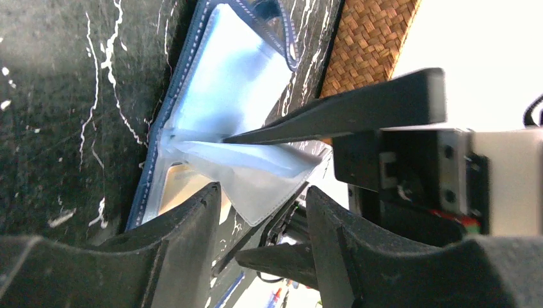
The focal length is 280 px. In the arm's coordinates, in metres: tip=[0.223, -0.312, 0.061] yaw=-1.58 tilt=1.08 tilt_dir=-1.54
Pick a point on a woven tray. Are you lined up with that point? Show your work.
Woven tray: pixel (376, 20)
Going straight down, the gripper lands at: (261, 189)
Gap right in the picture ≈ 0.270 m
Gap up in the picture ≈ -0.007 m, after correcting for the viewing angle (in raw pixels, the point is above the landing spot)
Picture right, in the arm's axes = (cos(yaw), sin(yaw)) = (cos(-1.58), sin(-1.58)) = (-0.009, -1.000)
Picture up, in the arm's axes = (-sin(yaw), cos(yaw)) = (1.000, -0.009)
Move = gap right × picture right + gap up × picture up = 0.270 × (-0.009, -1.000) + (-0.007) × (1.000, -0.009) = (-0.009, -0.270) m
New position = tip + move = (0.223, -0.312) + (-0.009, -0.270) = (0.214, -0.582) m
Distance to move = √((-0.009)² + (-0.270)²) = 0.270 m
Lined up (within 0.02 m)? 0.270 ≥ 0.02, so no
